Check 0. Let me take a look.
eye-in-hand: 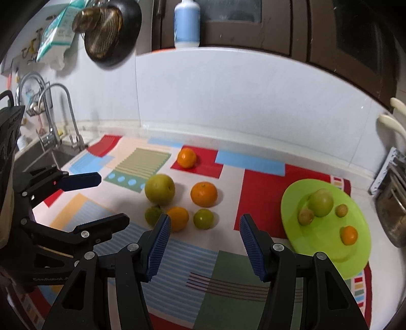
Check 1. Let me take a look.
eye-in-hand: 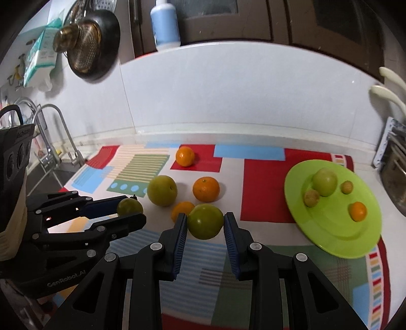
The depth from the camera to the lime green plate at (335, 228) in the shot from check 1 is 16.6 centimetres.
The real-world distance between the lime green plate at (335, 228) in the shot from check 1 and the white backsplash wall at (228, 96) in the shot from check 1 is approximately 31.8 centimetres.
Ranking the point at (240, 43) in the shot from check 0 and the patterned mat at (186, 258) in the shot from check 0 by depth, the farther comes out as the point at (240, 43) in the shot from check 0.
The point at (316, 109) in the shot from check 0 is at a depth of 24.9 centimetres.
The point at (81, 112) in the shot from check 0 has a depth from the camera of 44.3 centimetres.
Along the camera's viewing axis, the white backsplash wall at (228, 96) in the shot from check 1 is 30.1 centimetres out.
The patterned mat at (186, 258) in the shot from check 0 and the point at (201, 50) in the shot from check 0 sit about 37.0 centimetres from each other.
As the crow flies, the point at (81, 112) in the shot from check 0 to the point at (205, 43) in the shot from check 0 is 52.3 centimetres.
